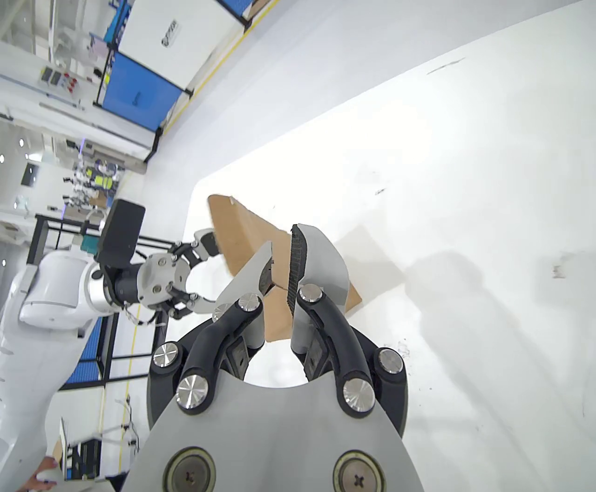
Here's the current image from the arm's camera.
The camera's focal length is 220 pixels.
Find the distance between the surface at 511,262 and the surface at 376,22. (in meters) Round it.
about 1.63 meters

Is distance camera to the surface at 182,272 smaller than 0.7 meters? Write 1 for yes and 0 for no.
1

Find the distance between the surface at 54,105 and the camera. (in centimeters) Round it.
about 284 centimeters

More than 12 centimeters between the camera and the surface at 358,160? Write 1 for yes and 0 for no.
1

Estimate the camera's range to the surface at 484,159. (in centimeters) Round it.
about 18 centimeters

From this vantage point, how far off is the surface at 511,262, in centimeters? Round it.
about 16 centimeters

